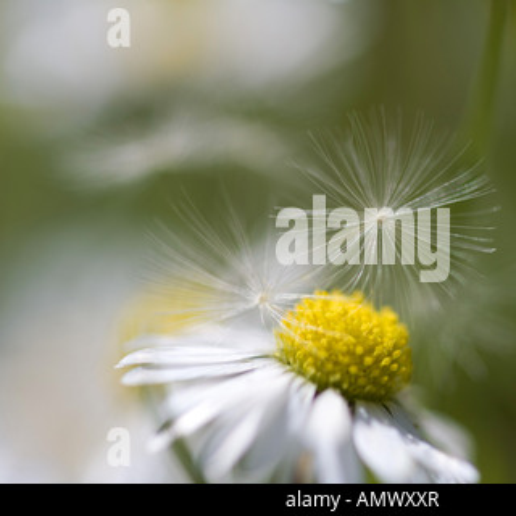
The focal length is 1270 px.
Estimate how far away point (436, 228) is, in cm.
8.4
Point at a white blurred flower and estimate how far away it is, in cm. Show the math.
Pixel: (176, 149)
Opposite edges: (66, 162), (289, 142)
Apparent size = √((289 − 66)² + (162 − 142)²) = 224 px
True size ≈ 1.9 cm
Distance from the camera = focal length × true size / apparent size = 1270 × 1.9 / 224 = 10.8 cm
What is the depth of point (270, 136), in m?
0.111
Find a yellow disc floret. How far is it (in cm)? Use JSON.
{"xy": [345, 345], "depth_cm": 7.8}
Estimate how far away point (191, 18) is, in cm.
12.8
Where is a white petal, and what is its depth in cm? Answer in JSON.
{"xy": [183, 373], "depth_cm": 7.4}
